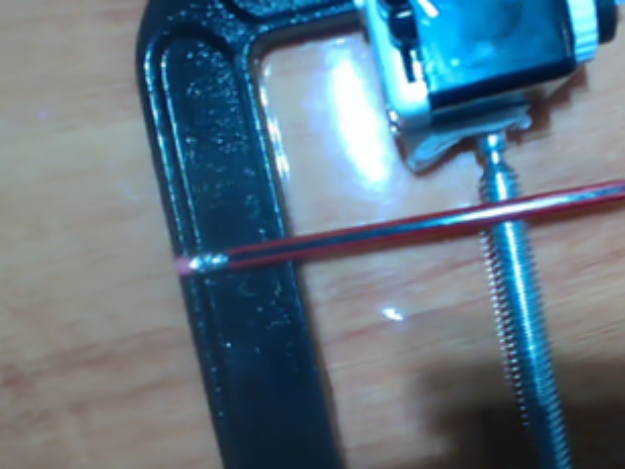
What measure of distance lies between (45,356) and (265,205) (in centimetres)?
10.9

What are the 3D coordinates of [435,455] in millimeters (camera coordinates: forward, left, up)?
(355, -49, -88)

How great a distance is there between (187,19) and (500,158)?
0.127 m

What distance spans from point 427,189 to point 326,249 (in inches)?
1.81

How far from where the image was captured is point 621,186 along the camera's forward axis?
1.025ft

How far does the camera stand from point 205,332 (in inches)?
13.92

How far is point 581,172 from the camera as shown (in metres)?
0.348

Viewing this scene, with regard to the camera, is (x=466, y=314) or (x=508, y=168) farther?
(x=466, y=314)

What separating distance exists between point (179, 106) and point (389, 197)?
0.087 metres

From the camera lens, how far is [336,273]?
358 mm

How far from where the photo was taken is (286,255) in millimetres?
336

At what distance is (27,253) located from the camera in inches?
14.63

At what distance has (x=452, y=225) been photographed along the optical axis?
33.3 cm

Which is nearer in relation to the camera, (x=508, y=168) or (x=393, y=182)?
(x=508, y=168)

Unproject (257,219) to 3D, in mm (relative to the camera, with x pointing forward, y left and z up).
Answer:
(352, 21, 6)

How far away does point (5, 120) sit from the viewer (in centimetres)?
37.2

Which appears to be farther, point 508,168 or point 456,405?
point 456,405

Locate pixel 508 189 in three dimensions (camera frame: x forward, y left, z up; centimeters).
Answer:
(32.7, -7.1, 1.7)

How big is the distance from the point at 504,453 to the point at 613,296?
0.075 metres

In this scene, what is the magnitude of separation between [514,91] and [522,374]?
11.2 centimetres

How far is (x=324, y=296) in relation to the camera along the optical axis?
0.359 m
